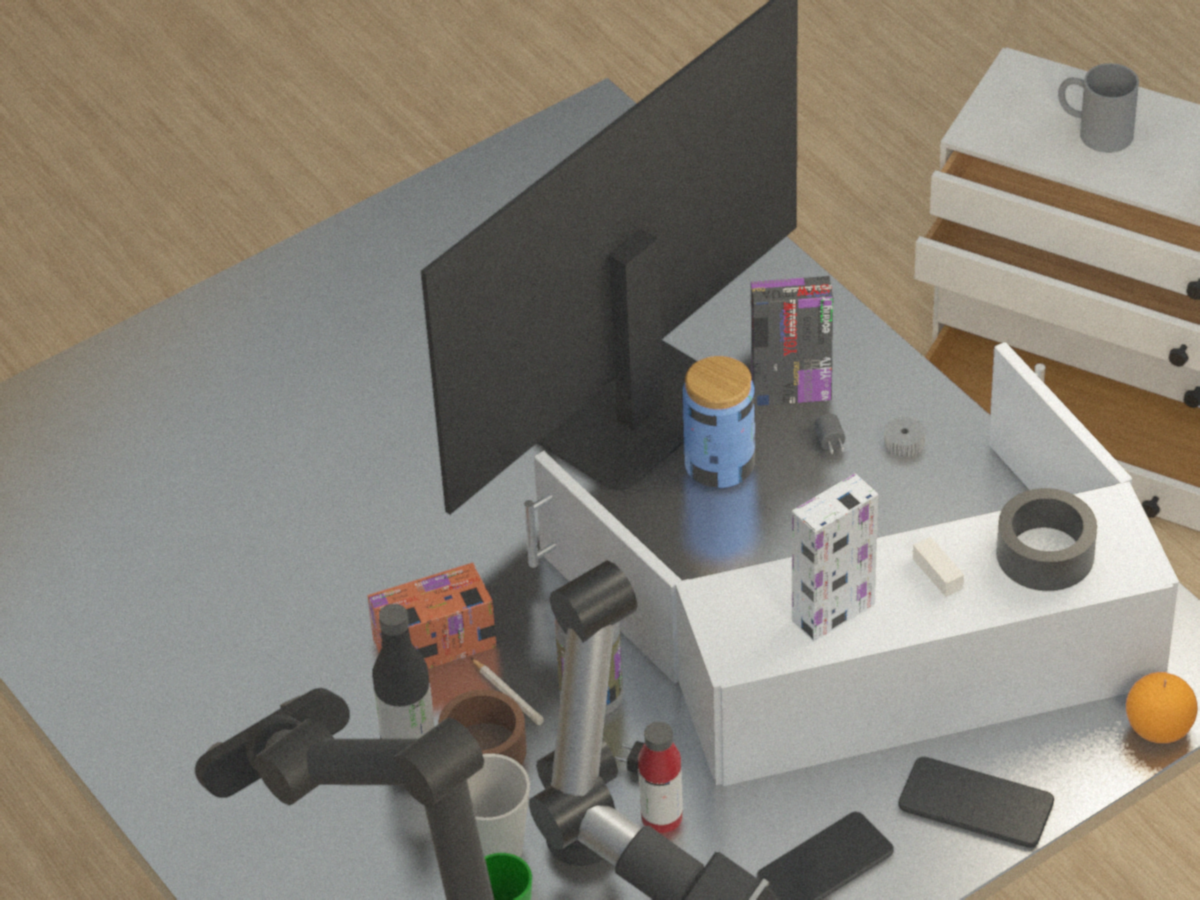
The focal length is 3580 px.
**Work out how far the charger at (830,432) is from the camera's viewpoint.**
It's roughly 417 centimeters from the lens.

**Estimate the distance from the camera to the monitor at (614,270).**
About 403 centimeters from the camera.

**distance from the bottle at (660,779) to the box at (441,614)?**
Somewhere around 34 centimeters.

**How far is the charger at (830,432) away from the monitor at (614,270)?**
Around 34 centimeters.

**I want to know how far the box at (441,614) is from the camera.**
The depth is 393 centimeters.

